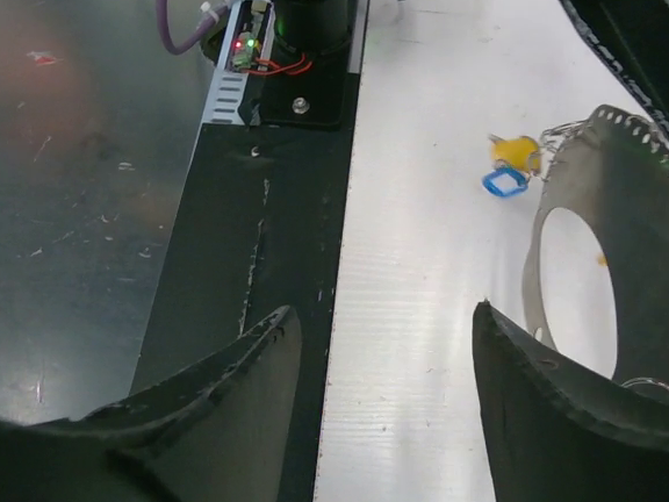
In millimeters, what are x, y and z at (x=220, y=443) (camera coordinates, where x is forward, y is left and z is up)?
(82, 18, -31)

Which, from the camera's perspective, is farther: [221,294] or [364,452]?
[221,294]

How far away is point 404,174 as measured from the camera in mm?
400

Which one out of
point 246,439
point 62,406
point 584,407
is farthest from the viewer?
point 62,406

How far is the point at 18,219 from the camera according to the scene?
0.401 meters

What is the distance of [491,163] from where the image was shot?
40.1 cm

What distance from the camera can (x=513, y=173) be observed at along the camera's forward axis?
395mm

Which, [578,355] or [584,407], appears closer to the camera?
[584,407]

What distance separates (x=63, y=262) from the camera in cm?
38.4

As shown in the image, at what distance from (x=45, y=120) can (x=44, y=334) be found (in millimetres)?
184

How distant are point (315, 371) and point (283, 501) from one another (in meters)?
0.081

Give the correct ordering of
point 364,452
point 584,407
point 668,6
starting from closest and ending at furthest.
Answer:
point 584,407
point 668,6
point 364,452

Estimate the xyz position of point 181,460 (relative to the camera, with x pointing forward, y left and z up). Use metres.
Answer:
(0.067, 0.020, -0.027)

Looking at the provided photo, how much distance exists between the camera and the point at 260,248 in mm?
381

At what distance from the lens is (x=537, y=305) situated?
0.351 m

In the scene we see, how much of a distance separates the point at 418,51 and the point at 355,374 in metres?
0.294

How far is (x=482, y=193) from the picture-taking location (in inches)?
15.36

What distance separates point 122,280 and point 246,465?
0.312 m

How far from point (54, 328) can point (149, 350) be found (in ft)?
0.227

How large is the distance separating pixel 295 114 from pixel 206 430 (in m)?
0.376

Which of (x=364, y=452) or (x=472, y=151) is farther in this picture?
(x=472, y=151)

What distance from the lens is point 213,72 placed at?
1.485 ft

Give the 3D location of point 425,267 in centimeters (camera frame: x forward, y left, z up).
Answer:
(36.7, -6.8, -1.2)
